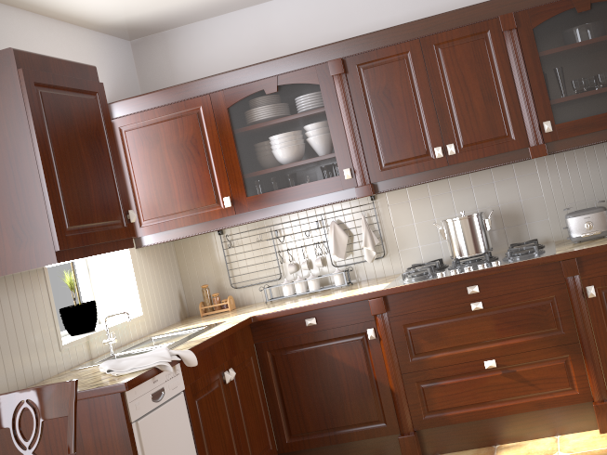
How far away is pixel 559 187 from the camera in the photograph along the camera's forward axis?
4169 millimetres

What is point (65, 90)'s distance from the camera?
10.5ft

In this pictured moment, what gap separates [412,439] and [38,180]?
2044mm

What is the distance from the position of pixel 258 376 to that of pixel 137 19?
1970 mm

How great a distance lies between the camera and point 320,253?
452 cm

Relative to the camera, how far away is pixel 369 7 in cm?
439

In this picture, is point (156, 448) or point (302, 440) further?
point (302, 440)

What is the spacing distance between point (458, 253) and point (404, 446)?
36.7 inches

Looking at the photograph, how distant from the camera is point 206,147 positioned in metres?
4.22

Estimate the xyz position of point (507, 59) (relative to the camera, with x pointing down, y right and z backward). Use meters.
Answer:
(-0.79, 0.95, -3.75)

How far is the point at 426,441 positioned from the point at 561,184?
1462 mm

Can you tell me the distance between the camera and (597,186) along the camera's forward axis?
4115 mm

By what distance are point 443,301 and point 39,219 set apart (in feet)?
5.98

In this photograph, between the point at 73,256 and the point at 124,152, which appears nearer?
the point at 73,256

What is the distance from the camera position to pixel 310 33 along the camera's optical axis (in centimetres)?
449

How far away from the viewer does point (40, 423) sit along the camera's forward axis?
7.46 feet

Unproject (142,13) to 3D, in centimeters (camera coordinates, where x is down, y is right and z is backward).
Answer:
(-112, -84, -429)

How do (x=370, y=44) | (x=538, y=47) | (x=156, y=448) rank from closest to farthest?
(x=156, y=448) → (x=538, y=47) → (x=370, y=44)

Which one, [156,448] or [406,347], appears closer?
[156,448]

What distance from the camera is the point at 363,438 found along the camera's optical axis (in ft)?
13.0

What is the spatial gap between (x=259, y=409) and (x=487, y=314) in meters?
1.16

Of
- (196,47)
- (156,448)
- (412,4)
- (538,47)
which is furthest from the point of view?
(196,47)

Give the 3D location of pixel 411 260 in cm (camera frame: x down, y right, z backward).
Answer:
(18, 58, -442)
